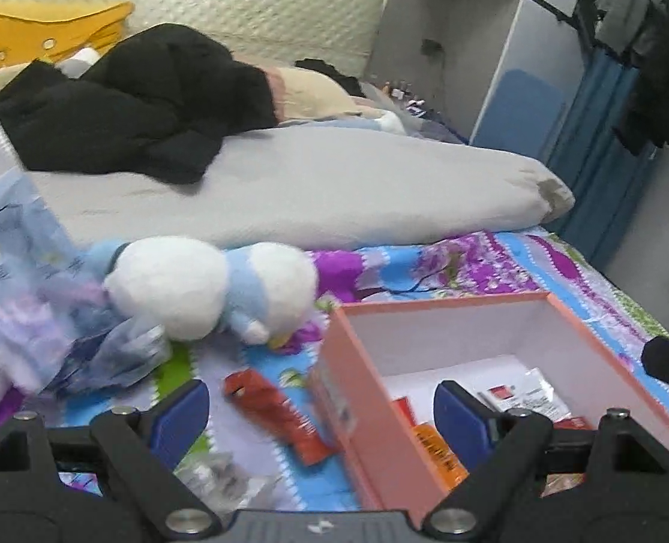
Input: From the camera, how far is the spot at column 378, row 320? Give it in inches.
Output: 18 in
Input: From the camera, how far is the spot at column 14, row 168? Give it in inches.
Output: 14 in
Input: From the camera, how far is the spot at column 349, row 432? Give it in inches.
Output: 16 in
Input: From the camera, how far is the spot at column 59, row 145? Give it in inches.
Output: 24 in
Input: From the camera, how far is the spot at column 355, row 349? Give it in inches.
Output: 15 in
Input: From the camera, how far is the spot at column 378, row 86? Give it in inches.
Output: 85 in
